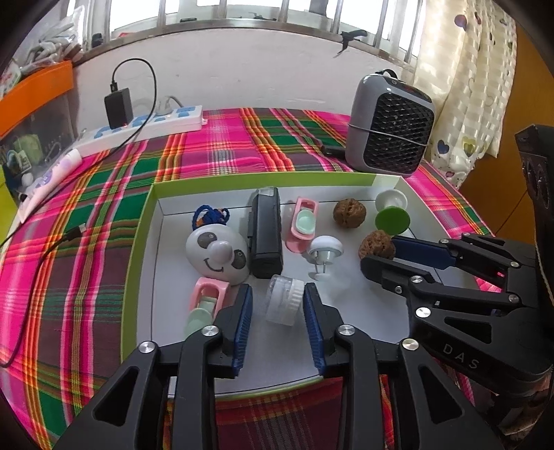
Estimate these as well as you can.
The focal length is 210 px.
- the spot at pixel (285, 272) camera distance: 146 mm
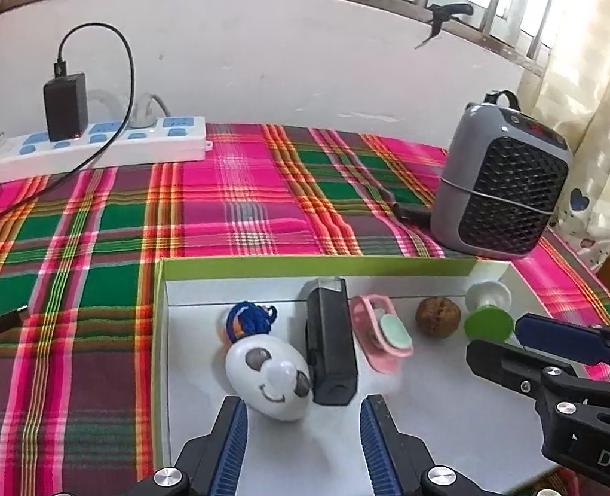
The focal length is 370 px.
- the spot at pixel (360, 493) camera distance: 132 mm
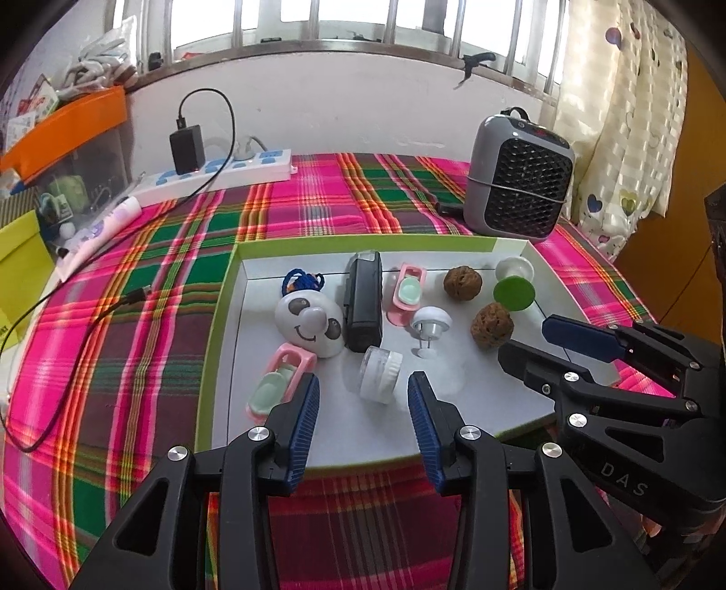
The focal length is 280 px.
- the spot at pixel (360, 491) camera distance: 113 mm
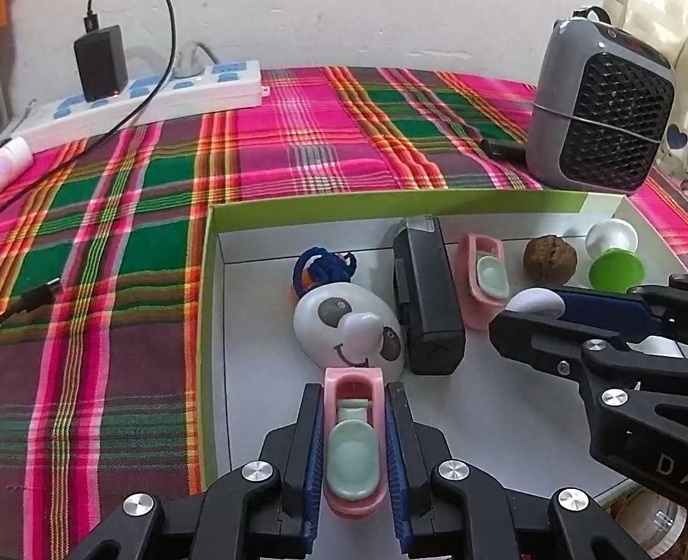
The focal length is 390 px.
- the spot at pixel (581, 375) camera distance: 100 mm
